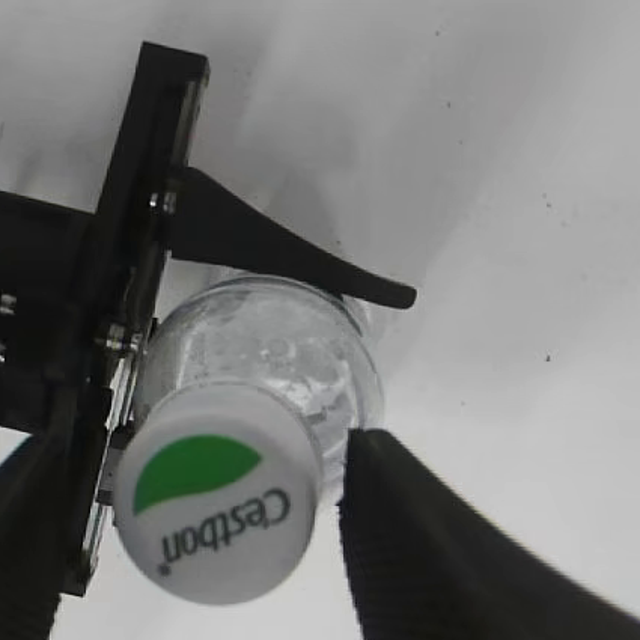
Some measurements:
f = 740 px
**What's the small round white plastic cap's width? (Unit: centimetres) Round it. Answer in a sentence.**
To grasp the small round white plastic cap, the gripper must open about 3 centimeters.

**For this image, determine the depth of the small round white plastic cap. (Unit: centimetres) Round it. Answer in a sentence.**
The depth of the small round white plastic cap is 11 centimeters.

